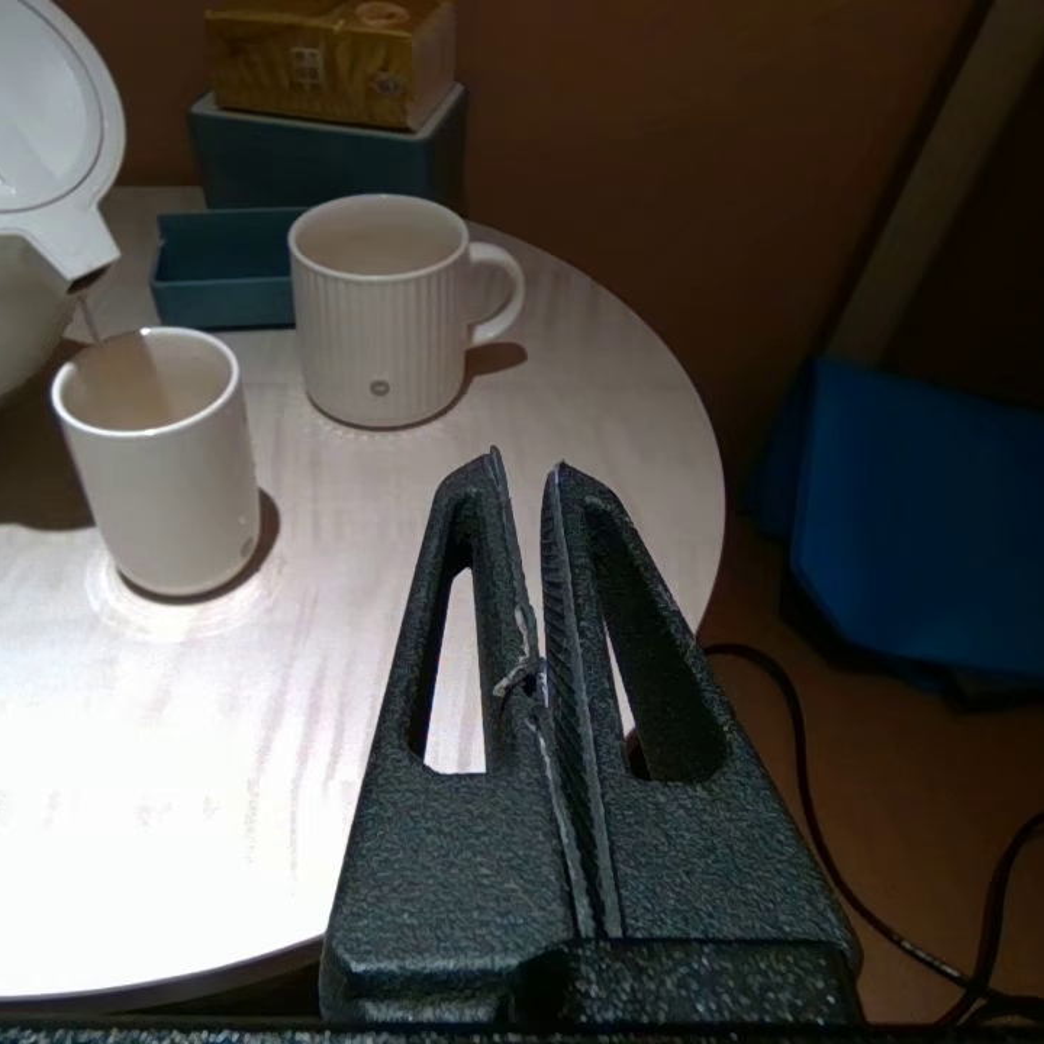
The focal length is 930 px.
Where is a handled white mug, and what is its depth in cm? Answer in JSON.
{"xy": [383, 251], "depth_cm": 50.7}
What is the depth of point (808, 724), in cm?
69.2
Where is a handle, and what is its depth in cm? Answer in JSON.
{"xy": [487, 255], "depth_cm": 47.8}
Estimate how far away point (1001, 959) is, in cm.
57.0
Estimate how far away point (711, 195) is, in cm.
74.3
